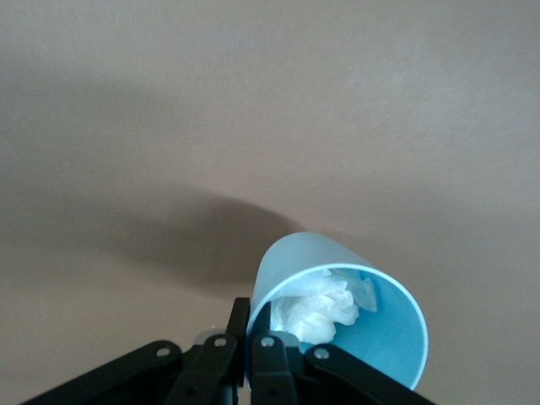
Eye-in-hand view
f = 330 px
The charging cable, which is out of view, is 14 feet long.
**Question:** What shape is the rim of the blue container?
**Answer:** Round

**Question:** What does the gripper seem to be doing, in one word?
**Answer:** Holding

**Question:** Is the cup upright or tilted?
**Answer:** Tilted on its side

**Question:** Pixel 142,78 and the crumpled white wad near 325,305: distance?
**Answer:** Looks like 6.8 inches.

**Question:** distance camera the crumpled white wad near 325,305
**Answer:** Somewhere near 7.4 inches.

**Question:** distance from camera to pixel 34,169?
**Answer:** About 8.2 inches from the camera.

**Question:** Pixel 355,138: more than 4.1 inches from the lens or not?
**Answer:** Yes.

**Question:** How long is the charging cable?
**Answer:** The charging cable is 14 feet long.

